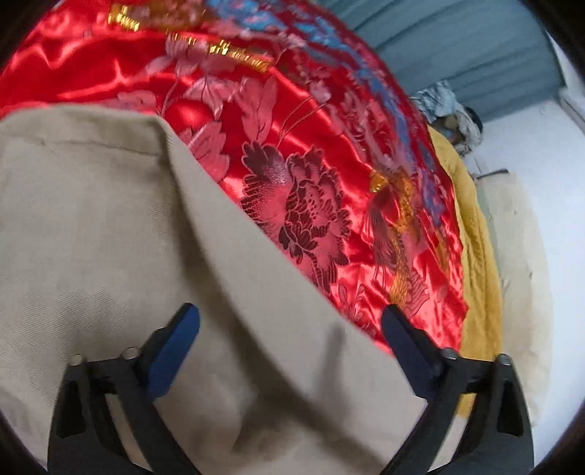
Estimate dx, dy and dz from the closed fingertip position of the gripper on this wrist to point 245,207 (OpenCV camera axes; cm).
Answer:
(-2.9, -5.7, 1.7)

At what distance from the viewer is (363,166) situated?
9.37 inches

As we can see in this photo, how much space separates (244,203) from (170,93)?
3.90 inches

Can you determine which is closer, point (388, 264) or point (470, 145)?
point (388, 264)

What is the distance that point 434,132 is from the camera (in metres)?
1.04

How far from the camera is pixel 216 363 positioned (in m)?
0.11

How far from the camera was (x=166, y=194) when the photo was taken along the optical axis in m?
0.11

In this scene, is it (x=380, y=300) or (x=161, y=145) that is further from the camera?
(x=380, y=300)

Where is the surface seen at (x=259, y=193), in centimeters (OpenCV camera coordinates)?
(-2.1, -3.4, 15.8)

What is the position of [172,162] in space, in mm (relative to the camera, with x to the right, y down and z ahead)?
(-64, -44, 107)

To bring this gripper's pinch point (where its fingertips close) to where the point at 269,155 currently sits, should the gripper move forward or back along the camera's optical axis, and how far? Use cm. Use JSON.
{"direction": "forward", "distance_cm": 3.7}

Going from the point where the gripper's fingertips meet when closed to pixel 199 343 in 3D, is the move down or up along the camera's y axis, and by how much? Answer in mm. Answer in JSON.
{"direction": "down", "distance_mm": 22}

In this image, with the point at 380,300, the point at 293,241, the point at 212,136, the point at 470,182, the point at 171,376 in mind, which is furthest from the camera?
the point at 470,182

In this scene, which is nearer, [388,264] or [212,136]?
[212,136]

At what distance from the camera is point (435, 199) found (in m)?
0.54

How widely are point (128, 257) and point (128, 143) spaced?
67mm

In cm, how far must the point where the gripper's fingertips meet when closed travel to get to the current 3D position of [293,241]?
5.5

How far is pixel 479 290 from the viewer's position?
66.0 centimetres

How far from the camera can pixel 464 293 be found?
0.60m

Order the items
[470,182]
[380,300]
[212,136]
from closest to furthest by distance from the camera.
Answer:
[212,136] < [380,300] < [470,182]

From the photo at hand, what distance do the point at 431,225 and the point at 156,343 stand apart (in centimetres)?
54.6

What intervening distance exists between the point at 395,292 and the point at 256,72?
0.29 metres

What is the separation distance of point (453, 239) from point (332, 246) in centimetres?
60.2

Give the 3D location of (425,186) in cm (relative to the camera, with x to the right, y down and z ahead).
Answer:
(36.0, -14.5, 50.5)

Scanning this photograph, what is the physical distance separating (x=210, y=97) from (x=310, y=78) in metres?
0.19

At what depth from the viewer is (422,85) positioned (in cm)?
127.3

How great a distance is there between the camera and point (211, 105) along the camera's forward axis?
135mm
